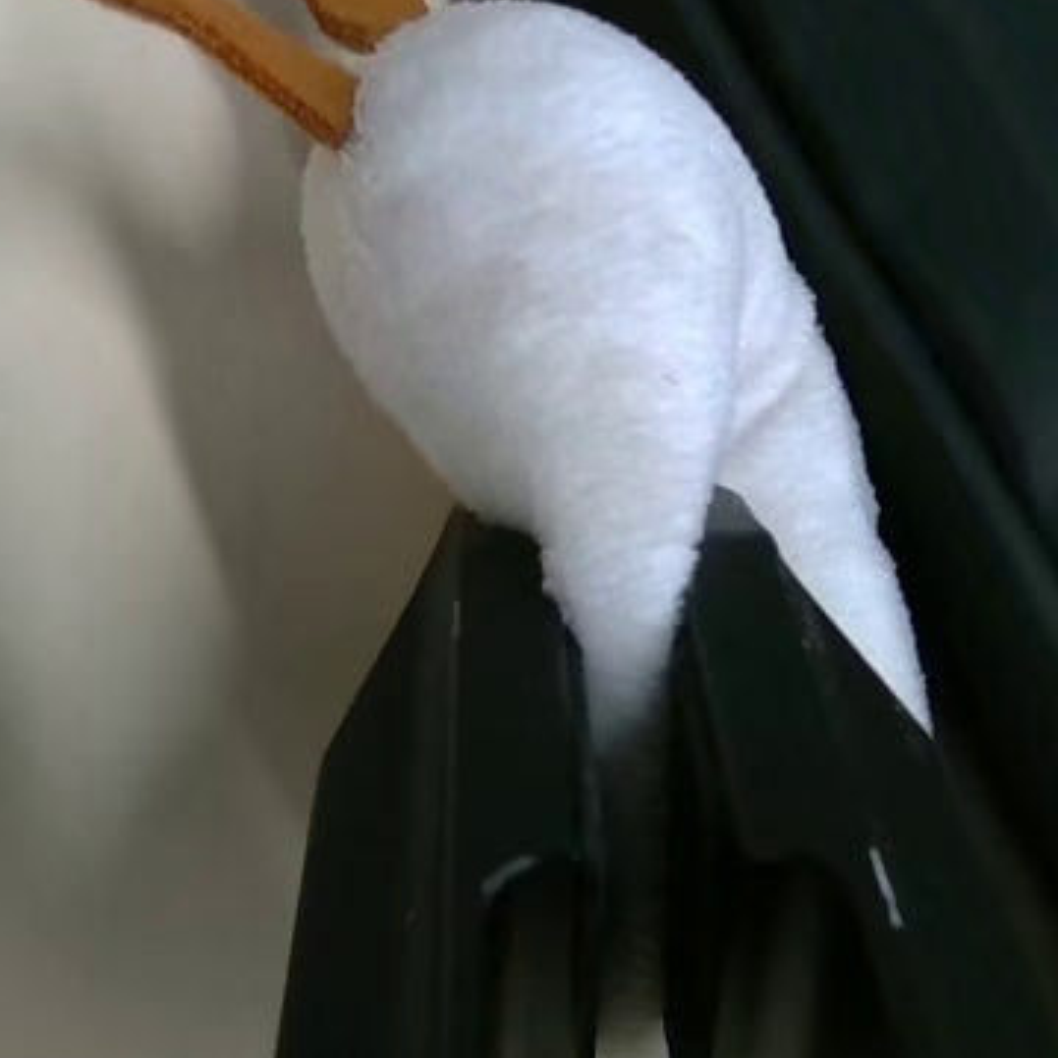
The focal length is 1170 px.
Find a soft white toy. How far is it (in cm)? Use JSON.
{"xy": [552, 272], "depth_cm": 7.6}
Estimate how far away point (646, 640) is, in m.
0.068
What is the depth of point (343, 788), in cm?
6.2
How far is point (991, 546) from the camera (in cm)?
9.8
